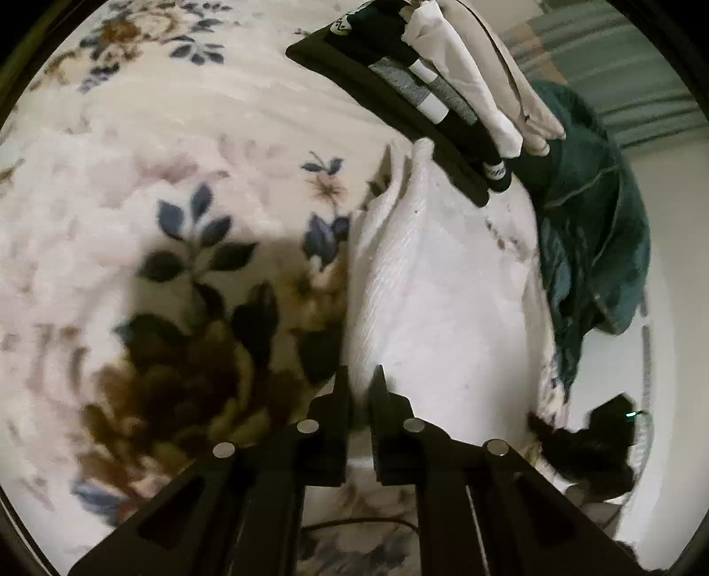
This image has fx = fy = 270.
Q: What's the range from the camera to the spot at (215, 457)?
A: 6cm.
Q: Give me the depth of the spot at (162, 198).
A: 12cm.
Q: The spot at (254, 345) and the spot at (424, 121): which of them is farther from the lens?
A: The spot at (424, 121).
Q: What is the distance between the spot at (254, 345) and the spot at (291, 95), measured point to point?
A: 21cm.
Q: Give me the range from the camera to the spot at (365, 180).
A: 22cm.
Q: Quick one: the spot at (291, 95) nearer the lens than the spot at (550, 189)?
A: Yes.
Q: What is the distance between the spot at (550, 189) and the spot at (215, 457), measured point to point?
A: 70cm.
